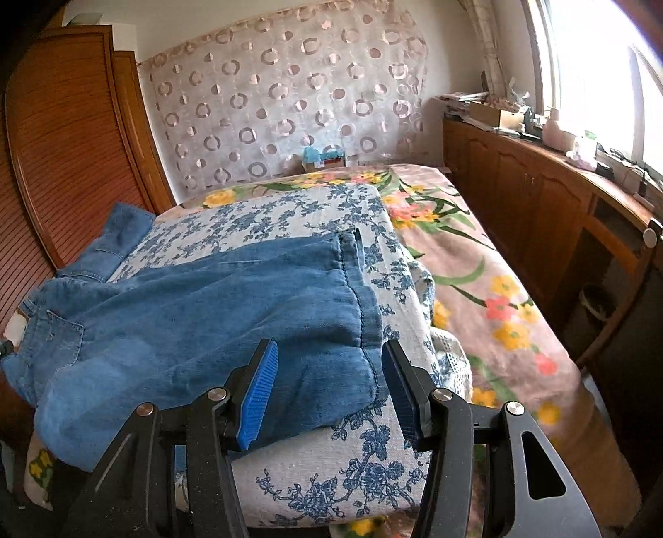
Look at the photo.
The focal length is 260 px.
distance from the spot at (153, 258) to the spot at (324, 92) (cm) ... 177.0
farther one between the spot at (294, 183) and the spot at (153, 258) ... spot at (294, 183)
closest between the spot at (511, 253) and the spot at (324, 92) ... spot at (511, 253)
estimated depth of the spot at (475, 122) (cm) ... 120.3
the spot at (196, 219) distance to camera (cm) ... 47.9
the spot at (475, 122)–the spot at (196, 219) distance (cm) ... 164.9
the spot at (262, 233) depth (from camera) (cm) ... 37.4
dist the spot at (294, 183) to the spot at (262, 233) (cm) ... 96.9
